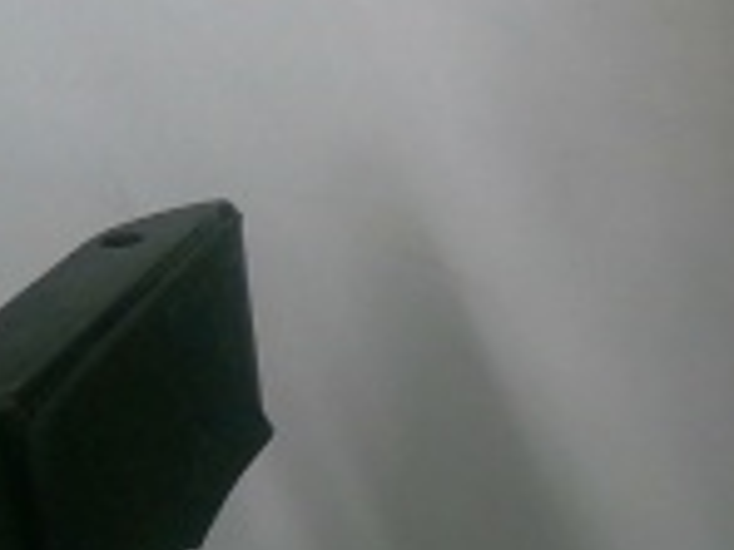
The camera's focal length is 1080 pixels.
Query: What depth would a depth sensor at the camera report for the spot at [151, 71]? Tell me briefly.
Result: Roughly 131 millimetres.
Query: Determine whether the spot at [52, 502] or the spot at [538, 210] is closer to the camera. Answer in a sentence.
Result: The spot at [52, 502] sits closer.
Query: Depth to the spot at [364, 463], please. Tell me briefly.
Result: Somewhere near 131 millimetres.
Query: Quick one: depth of the spot at [171, 512]? Tell me briefly.
Result: Approximately 86 millimetres.
Query: Let me know the depth of the spot at [602, 359]. Tell me briefly.
Result: About 127 millimetres from the camera.
Query: How distant is the spot at [602, 359] from the spot at [171, 512]? Tell me briefly.
Result: approx 59 millimetres
